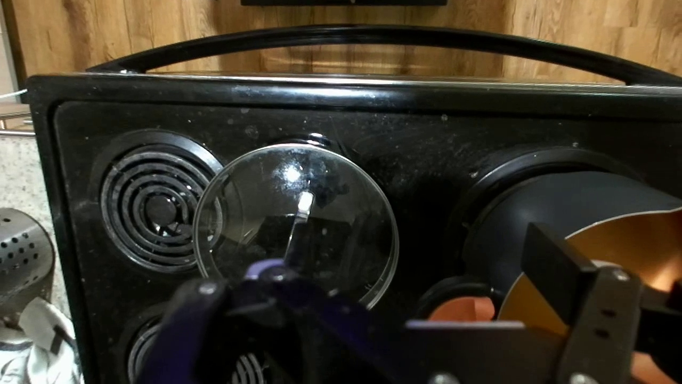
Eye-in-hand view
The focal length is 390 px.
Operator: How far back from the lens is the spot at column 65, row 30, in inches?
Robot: Approximately 52.1 inches.
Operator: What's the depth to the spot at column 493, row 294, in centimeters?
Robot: It's roughly 30.2 centimeters from the lens.
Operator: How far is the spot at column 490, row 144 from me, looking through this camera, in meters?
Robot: Roughly 0.410 meters from the viewpoint.
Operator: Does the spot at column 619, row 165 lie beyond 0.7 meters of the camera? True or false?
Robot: False
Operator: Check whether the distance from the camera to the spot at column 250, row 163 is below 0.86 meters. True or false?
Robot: True
